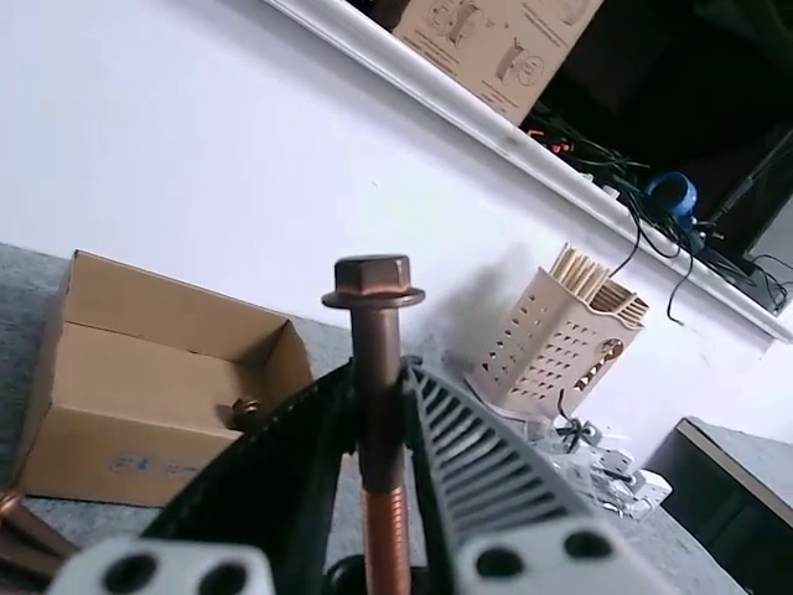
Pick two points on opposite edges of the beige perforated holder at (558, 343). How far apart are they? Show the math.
Real size ≈ 13.0 cm
Opposite edges: (511, 313), (601, 377)
Size in the image = sqrt((601 - 511)^2 + (377 - 313)^2) = 110 px
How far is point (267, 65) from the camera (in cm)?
42.3
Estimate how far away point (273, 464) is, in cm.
10.0
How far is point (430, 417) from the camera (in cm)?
10.6
